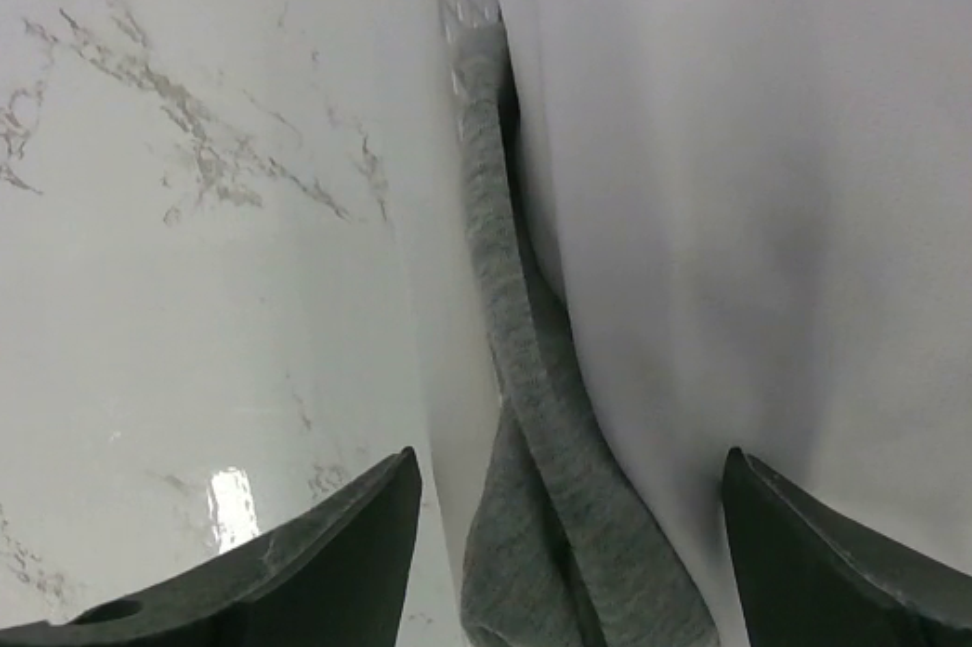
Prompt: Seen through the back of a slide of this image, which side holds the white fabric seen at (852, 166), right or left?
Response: left

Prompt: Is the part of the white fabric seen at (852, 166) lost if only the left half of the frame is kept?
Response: yes

